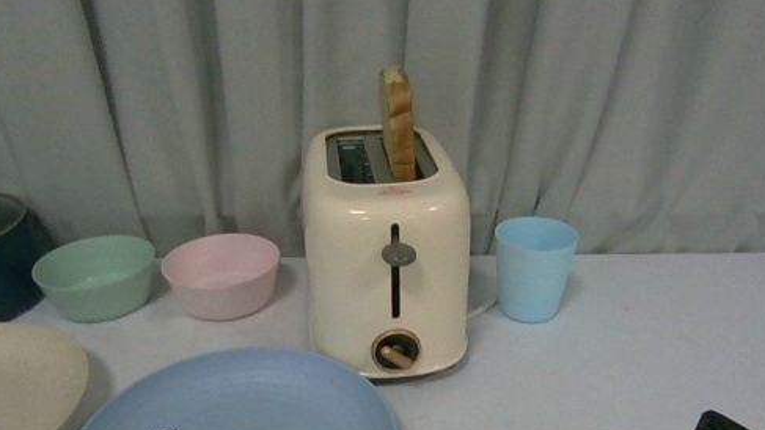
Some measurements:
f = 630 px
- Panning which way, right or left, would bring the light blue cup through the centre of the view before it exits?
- Right.
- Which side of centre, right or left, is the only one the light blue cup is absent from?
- Left.
